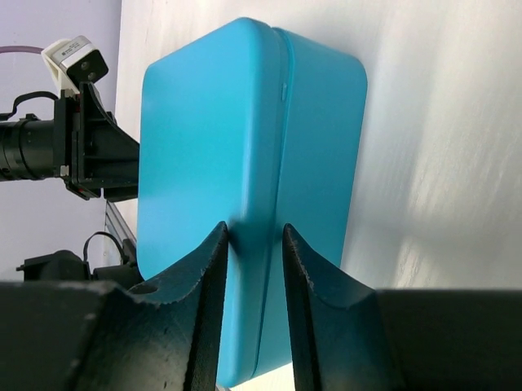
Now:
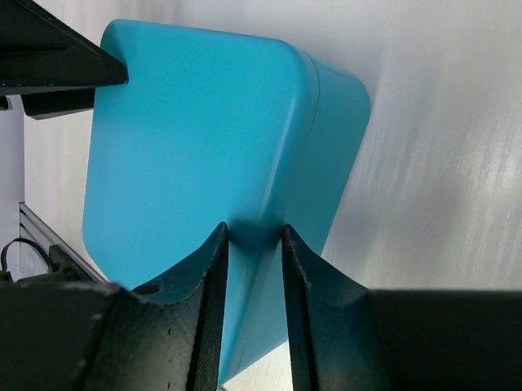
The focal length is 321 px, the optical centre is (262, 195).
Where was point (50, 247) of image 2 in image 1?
[124, 240]
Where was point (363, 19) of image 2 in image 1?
[405, 83]
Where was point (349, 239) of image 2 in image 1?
hidden
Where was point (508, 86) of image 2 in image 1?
out of view
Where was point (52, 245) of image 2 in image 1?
[126, 239]
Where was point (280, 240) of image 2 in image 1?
moved
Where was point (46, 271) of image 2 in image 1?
[119, 262]
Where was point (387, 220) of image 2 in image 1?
hidden
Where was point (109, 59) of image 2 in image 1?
moved
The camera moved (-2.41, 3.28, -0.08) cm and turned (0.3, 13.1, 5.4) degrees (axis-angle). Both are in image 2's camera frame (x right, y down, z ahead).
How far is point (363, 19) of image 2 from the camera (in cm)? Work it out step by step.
Match in image 1: (405, 83)
Lens distortion: small
With the camera's turn undone = (405, 83) rotated by (-0.3, -13.1, -5.4) degrees = (314, 83)
Disparity in y = 83 − 19 = 64 px
Pixels from centre = 83 − 195 = -112 px
Depth = (focal length × move down − pixels from centre × move ahead) / disparity = (321 × 3.28 − (-112) × (-0.08)) / 64 = (1052.88 − 8.96) / 64 = 1043.92 / 64 = 16.3 cm
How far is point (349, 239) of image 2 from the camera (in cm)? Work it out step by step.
Match in image 1: hidden, so can't triangulate
Estimated depth ≈ 17.2 cm
